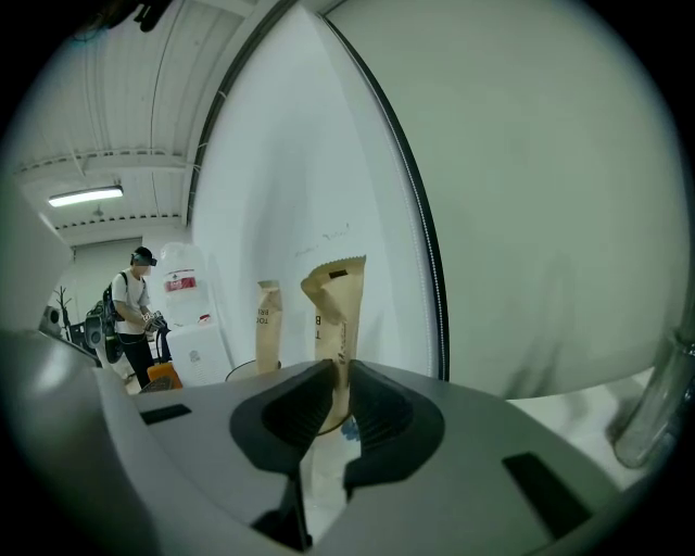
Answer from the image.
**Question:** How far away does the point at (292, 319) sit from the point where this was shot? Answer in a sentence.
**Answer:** From the lens, the point at (292, 319) is about 27.6 centimeters away.

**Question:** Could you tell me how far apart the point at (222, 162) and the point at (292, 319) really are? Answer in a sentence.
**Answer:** The Euclidean distance from the point at (222, 162) to the point at (292, 319) measures 79.3 centimeters.

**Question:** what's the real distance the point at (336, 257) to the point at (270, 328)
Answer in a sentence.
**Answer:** Between the point at (336, 257) and the point at (270, 328), the distance is 12.5 centimeters.

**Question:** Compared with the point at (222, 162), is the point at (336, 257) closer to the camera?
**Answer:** yes

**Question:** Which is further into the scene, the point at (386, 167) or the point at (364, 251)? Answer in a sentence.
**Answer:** Measured from the camera, the farther of the point at (386, 167) and the point at (364, 251) is the point at (386, 167).

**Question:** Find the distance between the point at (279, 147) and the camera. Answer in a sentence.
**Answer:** Measured from the camera, the point at (279, 147) is 25.2 centimeters away.

